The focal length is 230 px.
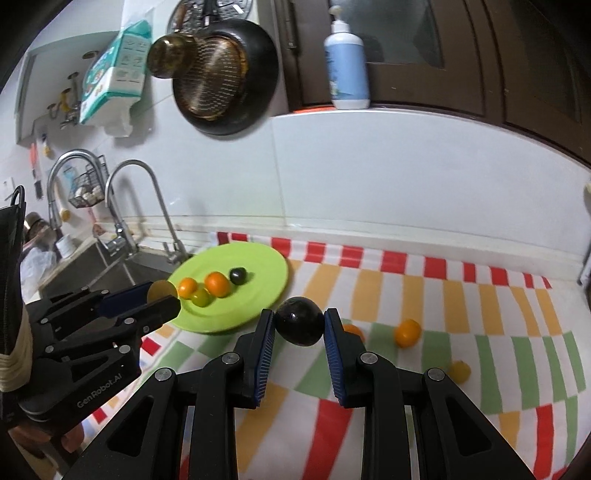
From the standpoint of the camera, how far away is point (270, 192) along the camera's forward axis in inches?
15.92

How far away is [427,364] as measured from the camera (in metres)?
0.207

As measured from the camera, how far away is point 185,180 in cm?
45.3

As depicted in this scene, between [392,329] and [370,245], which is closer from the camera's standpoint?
[392,329]

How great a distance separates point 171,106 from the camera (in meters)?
0.351

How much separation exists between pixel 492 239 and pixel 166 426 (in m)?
0.457

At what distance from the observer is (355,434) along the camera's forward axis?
0.521 feet

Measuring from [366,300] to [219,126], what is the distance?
1.203 ft

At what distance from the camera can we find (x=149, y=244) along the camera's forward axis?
1.830 feet

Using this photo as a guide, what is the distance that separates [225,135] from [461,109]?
0.422m

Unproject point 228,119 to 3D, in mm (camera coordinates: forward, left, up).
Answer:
(311, 115, 220)

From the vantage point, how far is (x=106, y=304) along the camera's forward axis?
4.80 inches

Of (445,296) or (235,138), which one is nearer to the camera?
(445,296)

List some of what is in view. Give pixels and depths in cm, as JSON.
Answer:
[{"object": "dark fruit", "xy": [300, 320], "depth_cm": 11.0}, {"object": "checked cloth", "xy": [425, 314], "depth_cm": 26.9}, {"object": "small yellow fruit", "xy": [459, 370], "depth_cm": 17.2}]

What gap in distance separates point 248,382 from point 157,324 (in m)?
0.102

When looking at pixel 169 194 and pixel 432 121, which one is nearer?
pixel 432 121

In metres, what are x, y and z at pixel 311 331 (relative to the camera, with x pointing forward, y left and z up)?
(0.111, -0.006, -0.039)

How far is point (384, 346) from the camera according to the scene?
24.1 centimetres
